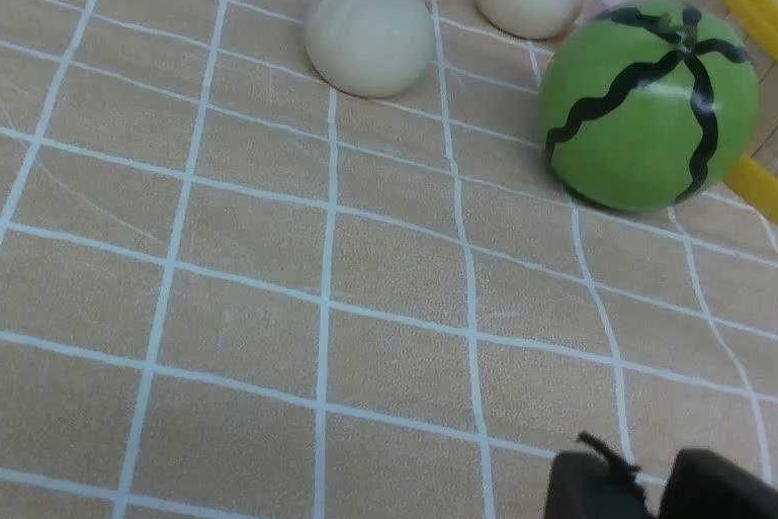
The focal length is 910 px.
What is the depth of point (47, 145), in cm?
28.4
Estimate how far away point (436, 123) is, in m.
0.36
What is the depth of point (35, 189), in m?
0.27
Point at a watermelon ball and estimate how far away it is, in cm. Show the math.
Location: (650, 90)
Edges: (615, 7), (679, 201)
Size in pixels = sqrt((679 - 615)^2 + (201 - 7)^2) = 204 px
Real size ≈ 7.2 cm
Depth = focal length * real size / size in pixels = 910 * 7.2 / 204 = 32.1 cm
